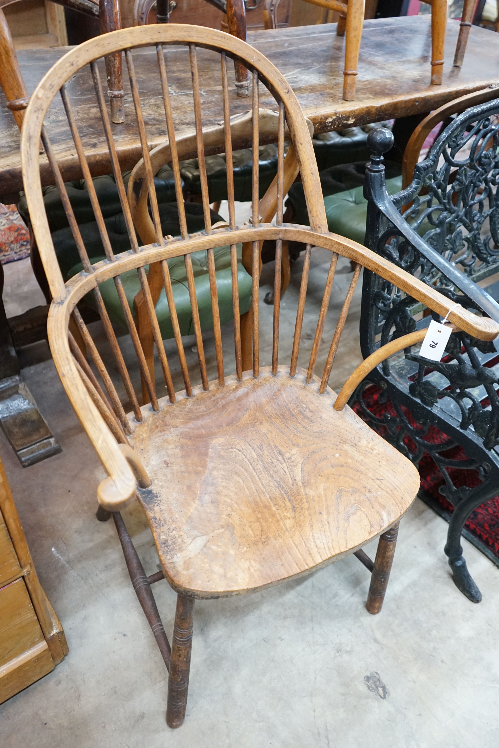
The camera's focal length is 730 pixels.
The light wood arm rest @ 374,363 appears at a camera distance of 137 centimeters.
